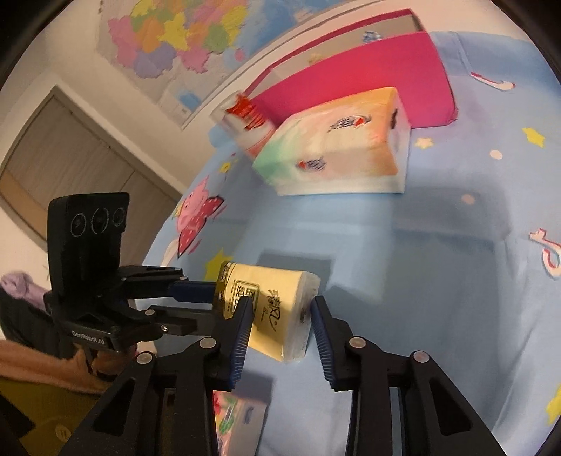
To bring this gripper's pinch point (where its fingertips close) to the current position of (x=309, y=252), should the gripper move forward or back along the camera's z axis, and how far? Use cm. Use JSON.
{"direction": "forward", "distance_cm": 3.4}

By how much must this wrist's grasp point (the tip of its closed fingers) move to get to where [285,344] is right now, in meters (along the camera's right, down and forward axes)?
(0.001, 0.016, -0.022)

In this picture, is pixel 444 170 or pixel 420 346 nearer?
pixel 420 346

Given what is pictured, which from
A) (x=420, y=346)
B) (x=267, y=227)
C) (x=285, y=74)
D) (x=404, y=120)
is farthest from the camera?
(x=285, y=74)

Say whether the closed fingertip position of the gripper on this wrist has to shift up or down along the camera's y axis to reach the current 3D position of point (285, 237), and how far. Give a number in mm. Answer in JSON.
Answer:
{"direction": "up", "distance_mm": 44}

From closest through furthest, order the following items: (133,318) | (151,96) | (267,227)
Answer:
(133,318)
(267,227)
(151,96)

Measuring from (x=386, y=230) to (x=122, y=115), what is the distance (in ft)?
4.516

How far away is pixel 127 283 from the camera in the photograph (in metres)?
0.158

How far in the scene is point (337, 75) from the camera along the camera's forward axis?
141mm

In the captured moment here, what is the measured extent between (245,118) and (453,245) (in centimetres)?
20.3

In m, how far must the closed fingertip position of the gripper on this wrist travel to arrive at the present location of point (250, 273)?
0.029

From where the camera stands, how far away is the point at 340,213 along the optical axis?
0.164 metres

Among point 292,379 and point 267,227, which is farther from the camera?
point 267,227

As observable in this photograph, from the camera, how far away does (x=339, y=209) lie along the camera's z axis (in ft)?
0.543

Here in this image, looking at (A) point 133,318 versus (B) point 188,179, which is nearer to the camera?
(A) point 133,318

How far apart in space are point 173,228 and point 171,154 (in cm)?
84.9

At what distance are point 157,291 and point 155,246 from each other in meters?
0.370

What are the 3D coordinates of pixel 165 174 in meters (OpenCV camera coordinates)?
(-0.828, -0.514, 1.313)

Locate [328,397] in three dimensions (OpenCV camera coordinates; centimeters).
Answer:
(2.5, 8.3, 9.7)

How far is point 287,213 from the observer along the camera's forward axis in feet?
0.676

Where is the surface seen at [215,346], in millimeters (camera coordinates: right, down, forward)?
(-26, 39, 75)

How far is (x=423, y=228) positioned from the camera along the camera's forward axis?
11.2cm

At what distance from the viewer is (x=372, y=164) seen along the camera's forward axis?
123 mm

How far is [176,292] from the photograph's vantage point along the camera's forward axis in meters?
0.165

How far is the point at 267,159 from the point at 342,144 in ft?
0.247

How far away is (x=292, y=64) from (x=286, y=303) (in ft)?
1.287

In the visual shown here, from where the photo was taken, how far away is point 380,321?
0.104 m
